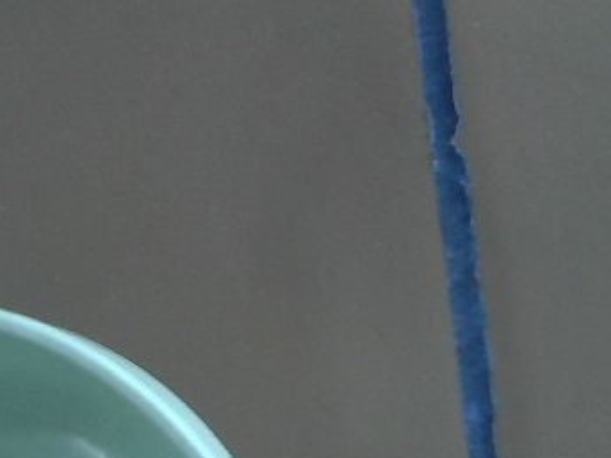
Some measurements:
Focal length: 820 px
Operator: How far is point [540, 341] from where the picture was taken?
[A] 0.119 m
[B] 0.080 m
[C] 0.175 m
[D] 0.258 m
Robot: D
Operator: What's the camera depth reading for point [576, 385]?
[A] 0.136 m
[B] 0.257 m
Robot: B
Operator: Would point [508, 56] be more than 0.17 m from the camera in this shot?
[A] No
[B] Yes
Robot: B
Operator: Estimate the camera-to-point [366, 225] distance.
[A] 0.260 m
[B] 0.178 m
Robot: A
